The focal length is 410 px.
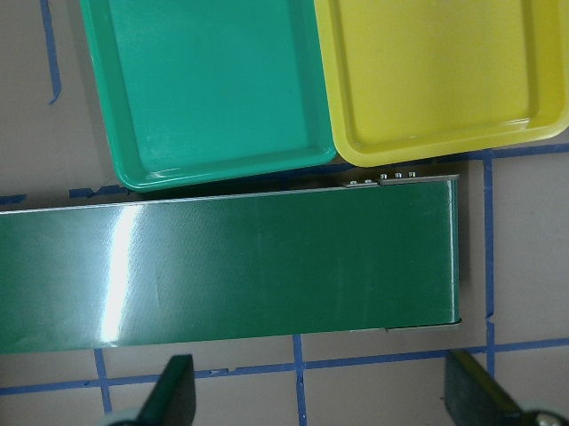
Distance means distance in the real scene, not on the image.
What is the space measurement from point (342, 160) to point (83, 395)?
434mm

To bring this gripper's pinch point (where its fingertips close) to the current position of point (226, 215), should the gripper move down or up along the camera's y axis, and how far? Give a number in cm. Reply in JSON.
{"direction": "up", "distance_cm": 5.6}

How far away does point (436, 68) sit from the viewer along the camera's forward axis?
1.501ft

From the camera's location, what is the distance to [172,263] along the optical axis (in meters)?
0.42

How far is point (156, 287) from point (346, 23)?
1.139ft

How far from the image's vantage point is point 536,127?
44.5cm

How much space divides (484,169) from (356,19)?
0.729 ft

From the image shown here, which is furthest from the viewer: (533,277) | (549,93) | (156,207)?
(533,277)

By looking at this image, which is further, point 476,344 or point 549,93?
point 476,344

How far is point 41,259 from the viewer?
0.42 meters

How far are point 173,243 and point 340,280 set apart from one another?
0.563 feet

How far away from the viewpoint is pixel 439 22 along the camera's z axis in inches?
17.75

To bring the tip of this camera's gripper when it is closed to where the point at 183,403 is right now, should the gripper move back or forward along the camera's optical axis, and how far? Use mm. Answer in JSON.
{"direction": "back", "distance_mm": 29}

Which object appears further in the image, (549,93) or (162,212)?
(549,93)

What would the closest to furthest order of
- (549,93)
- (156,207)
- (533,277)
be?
(156,207) → (549,93) → (533,277)

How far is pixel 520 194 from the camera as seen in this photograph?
479mm

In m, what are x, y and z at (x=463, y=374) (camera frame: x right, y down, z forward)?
(0.055, 0.051, 0.129)

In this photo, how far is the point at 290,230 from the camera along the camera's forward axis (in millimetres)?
413

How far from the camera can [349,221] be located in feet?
1.35

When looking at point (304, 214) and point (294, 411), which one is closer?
point (304, 214)

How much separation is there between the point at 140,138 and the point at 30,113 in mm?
128

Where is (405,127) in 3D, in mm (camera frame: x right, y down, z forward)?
(135, -97, 467)

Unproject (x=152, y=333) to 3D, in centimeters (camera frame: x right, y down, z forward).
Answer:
(-13.9, 12.5, 42.9)

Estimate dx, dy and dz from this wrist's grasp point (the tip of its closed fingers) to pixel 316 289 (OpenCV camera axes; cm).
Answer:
(1.8, 2.1, 26.1)

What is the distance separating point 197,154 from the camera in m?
0.47

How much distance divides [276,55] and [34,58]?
271 millimetres

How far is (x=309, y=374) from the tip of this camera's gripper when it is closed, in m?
0.38
